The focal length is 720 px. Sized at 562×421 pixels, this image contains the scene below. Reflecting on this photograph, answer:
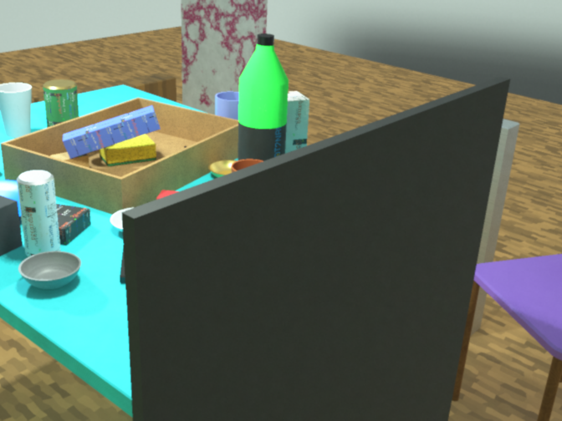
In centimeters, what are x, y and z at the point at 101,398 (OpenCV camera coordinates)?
(-53.2, 56.0, 214.2)

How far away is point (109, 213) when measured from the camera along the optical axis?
129.4 centimetres

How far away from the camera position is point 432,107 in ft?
3.653

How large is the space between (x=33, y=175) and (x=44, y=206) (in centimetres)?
5.0

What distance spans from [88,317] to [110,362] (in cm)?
11.3

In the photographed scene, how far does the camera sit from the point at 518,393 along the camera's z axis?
224.6cm

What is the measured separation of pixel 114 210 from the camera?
1283mm

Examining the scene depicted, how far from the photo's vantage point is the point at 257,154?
1301mm

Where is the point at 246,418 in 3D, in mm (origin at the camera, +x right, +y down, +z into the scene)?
(-47, 284, 985)

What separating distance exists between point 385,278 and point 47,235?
538 millimetres

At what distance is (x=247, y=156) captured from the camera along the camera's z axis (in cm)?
131.1

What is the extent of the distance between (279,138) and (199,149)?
20.8 centimetres

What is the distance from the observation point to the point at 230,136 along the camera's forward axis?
5.003ft

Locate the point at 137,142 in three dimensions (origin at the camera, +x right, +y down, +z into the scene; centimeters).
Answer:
(-30.1, -14.3, 151.7)

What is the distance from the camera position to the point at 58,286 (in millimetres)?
1046

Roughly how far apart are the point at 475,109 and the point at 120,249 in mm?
641

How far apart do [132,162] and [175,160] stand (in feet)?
0.566

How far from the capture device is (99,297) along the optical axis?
1041 mm
